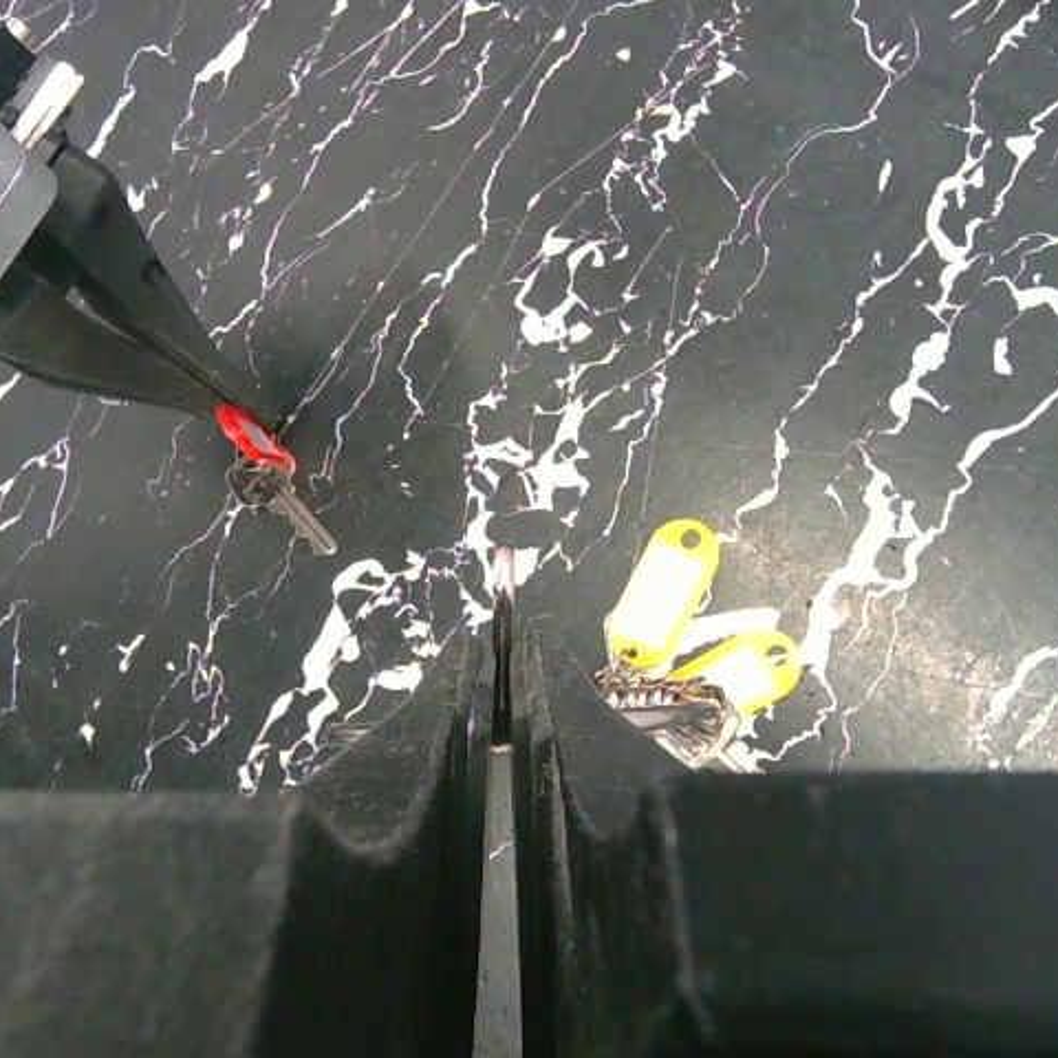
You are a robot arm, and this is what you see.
Measured horizontally, which side edge of the photo is a shorter distance from the red tag located at (247, 435): left or right?
left
Which would be the incorrect pick if the instruction was 'take the one on the left in this view', the yellow-tagged key located at (668, 583) or the red tag located at (247, 435)?
the yellow-tagged key
